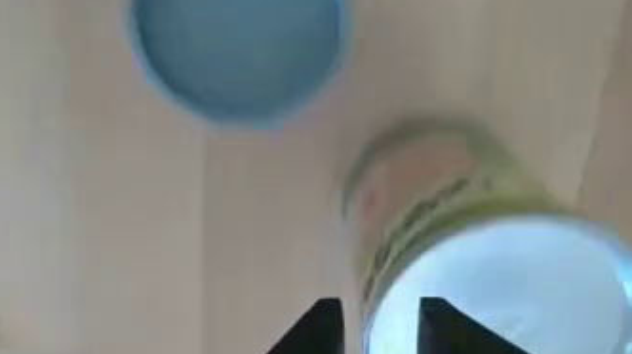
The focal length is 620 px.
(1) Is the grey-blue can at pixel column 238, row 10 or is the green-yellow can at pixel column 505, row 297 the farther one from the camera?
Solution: the grey-blue can
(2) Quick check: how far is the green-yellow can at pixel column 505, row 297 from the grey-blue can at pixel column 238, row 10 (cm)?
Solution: approximately 11.2 centimetres
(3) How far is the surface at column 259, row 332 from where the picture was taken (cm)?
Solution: approximately 24.9 centimetres
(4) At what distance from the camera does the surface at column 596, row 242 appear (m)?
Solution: approximately 0.139 metres
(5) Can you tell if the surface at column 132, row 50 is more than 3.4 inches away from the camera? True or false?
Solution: true
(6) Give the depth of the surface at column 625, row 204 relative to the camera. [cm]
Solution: approximately 23.3 centimetres
